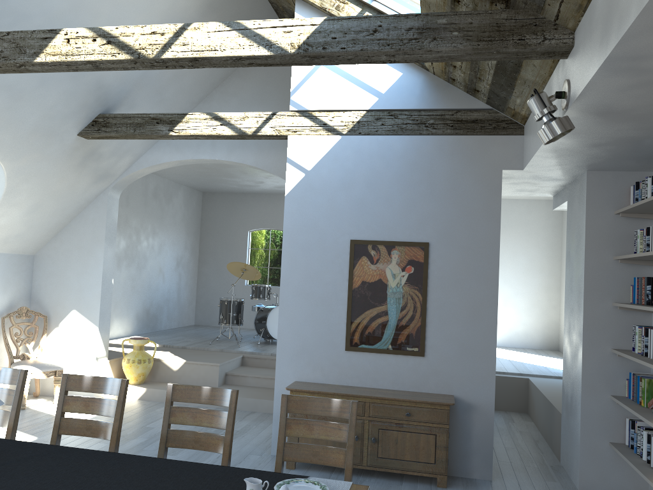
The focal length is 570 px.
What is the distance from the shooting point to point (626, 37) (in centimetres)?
232

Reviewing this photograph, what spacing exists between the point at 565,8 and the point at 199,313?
34.9 ft

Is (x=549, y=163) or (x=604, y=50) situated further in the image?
(x=549, y=163)

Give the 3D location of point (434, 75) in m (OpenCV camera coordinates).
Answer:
(1.02, -1.59, 5.32)

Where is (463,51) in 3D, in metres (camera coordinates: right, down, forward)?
(0.81, -1.15, 3.35)

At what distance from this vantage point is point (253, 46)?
359 cm

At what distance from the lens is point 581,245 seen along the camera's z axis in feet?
16.6

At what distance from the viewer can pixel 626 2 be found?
228cm

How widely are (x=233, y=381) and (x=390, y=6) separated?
17.1 ft

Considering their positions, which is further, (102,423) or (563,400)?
(563,400)

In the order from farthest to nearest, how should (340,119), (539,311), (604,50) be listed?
(539,311) → (340,119) → (604,50)

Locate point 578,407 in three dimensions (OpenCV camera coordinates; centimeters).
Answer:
(222, 143, 498)

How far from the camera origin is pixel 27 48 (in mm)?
3920

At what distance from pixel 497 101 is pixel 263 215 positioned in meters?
7.92

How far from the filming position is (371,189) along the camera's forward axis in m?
5.37

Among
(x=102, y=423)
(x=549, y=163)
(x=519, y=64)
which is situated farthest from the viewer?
(x=549, y=163)

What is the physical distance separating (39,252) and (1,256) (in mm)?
576

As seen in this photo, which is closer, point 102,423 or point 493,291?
point 102,423

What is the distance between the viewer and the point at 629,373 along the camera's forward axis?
15.8 feet

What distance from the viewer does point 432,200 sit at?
525 centimetres

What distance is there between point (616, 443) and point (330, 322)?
2661 millimetres

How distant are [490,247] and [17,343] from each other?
577cm

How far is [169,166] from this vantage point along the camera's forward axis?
7.41m
